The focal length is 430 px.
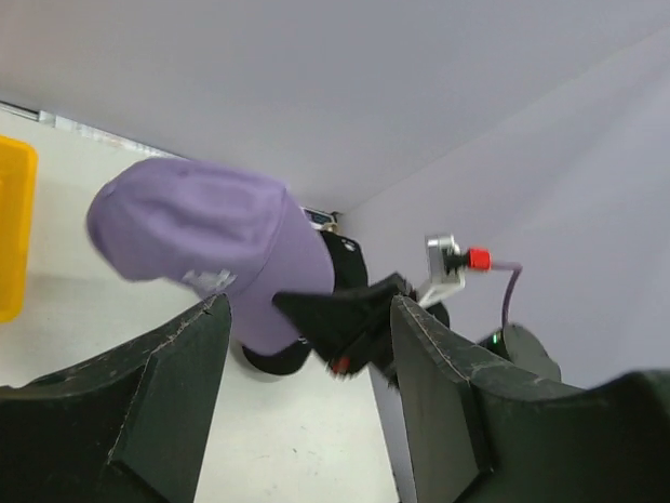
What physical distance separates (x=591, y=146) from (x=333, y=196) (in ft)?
1.90

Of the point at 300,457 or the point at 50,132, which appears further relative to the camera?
the point at 300,457

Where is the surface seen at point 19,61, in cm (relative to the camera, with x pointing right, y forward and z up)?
(-44.0, 57.9, 26.6)

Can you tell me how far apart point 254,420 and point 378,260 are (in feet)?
1.74

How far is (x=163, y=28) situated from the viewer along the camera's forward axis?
581 mm

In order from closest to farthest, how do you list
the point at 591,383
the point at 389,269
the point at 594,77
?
the point at 591,383 < the point at 594,77 < the point at 389,269

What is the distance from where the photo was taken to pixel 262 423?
729 millimetres

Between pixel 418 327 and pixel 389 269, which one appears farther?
pixel 389 269

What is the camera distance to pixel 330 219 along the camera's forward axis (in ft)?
3.80

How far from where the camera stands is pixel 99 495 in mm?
69

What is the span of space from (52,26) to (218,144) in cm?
33.2

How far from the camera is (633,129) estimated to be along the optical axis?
2.543ft

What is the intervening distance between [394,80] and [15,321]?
69.4cm

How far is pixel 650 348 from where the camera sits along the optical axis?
2.330 feet

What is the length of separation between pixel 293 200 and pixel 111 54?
0.41 meters

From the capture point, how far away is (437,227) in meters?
1.01

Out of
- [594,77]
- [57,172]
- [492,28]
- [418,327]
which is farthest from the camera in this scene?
[594,77]

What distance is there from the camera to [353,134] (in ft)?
2.93

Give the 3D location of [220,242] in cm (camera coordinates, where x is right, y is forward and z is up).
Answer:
(-10.2, 37.6, 0.8)

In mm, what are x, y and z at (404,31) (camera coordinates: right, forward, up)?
(110, 673, 346)

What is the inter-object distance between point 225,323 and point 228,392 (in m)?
0.62

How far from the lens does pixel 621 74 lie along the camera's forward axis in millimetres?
803
